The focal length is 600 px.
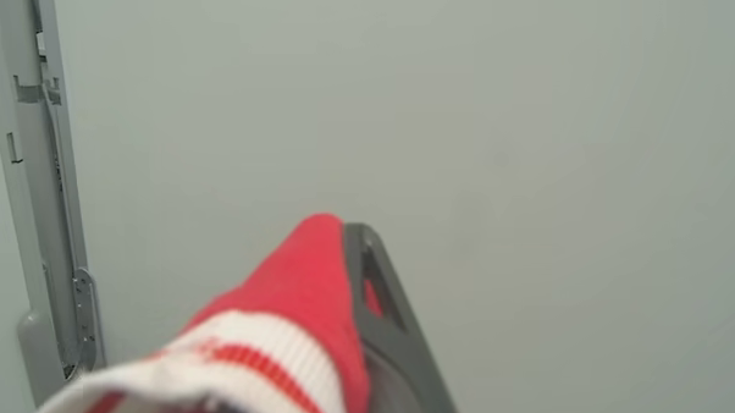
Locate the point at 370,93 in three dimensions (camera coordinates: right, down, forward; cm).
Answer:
(0.3, -10.3, 54.3)

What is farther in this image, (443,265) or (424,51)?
(443,265)

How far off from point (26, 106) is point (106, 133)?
9.9 centimetres

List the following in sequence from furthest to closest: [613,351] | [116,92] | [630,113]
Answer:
[116,92]
[613,351]
[630,113]

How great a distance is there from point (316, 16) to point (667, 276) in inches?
14.72

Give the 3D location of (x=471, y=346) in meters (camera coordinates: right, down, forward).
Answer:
(0.102, 0.138, 0.601)

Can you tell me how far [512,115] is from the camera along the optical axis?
1.677 ft

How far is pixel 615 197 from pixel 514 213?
82 mm

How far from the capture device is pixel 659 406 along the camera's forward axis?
21.95 inches

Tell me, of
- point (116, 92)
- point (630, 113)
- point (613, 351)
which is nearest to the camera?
point (630, 113)

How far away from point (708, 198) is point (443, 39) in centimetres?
24.3

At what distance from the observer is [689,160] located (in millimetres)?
481

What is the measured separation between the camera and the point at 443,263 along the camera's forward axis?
57.9 centimetres

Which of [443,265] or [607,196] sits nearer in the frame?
[607,196]

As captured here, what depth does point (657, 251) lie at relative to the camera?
1.682 feet

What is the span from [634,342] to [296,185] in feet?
1.122

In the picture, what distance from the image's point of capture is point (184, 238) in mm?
678

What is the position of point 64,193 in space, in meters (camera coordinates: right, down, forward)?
(-0.377, -0.015, 0.713)

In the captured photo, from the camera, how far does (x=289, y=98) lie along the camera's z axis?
570mm

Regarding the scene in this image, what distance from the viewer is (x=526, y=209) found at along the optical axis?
0.535 m

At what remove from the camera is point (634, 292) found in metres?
0.530

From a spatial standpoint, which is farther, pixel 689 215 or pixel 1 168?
pixel 1 168

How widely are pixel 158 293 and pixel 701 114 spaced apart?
597 millimetres
